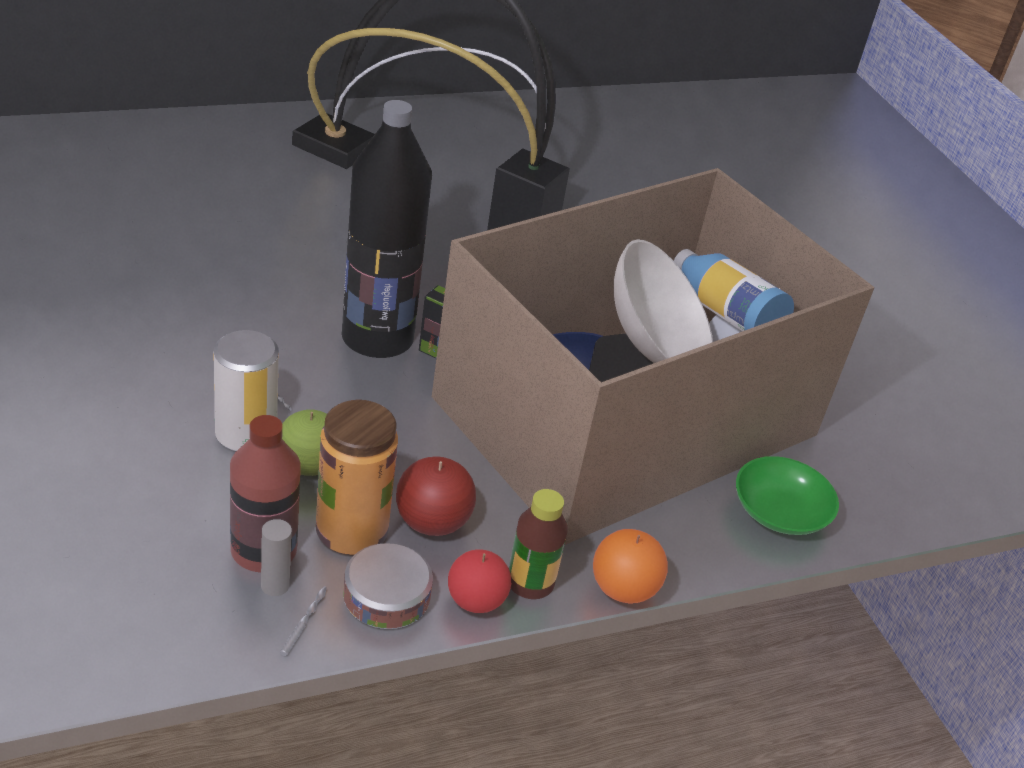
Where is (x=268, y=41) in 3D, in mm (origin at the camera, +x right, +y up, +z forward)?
(-356, 501, 1903)

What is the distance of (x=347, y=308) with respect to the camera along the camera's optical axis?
152.8cm

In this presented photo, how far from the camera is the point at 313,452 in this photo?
4.413 ft

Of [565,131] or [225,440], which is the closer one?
[225,440]

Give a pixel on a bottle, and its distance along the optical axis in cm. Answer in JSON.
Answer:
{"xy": [733, 290], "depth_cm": 144.4}

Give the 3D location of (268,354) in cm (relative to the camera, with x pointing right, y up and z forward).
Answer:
(-25.1, 3.0, 134.0)

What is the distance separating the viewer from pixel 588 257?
1.51 metres

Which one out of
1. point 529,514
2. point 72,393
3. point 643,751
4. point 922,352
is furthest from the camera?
point 643,751

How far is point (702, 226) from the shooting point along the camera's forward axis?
160.5 cm

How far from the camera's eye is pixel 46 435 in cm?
138.0

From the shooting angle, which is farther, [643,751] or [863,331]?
[643,751]

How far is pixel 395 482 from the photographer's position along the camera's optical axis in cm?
139.7

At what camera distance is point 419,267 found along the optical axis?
149.8 cm

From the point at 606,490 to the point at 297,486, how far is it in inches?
12.58

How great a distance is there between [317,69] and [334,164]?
19.1 centimetres

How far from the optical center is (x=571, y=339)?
1.52m

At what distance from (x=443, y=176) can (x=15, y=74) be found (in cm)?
60.8

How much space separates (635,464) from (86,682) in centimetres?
56.9
